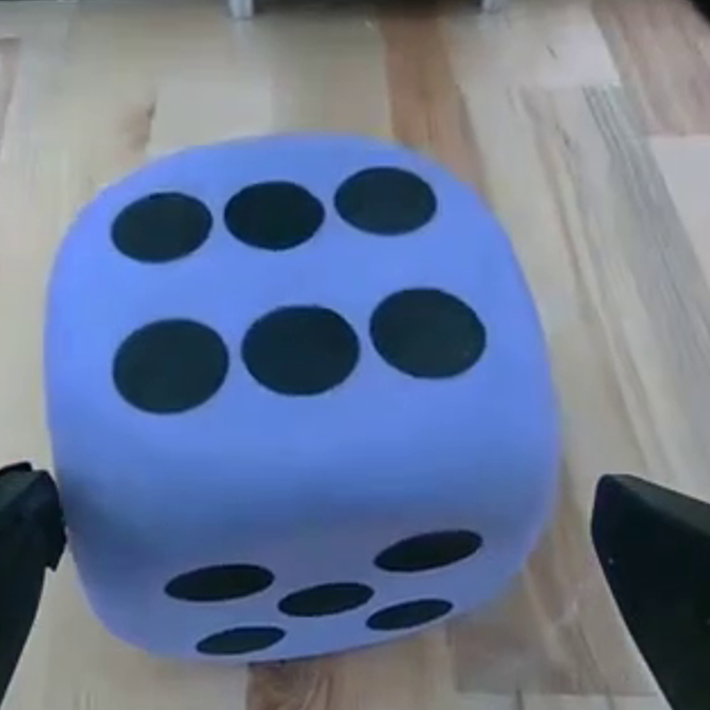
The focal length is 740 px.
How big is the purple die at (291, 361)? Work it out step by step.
Real size ≈ 9.5 cm
Edges: (250, 138), (345, 646)
Size in the image = √((345 - 250)² + (646 - 138)²) = 517 px
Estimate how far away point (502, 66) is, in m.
0.28
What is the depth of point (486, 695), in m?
0.15
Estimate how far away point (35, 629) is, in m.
0.17
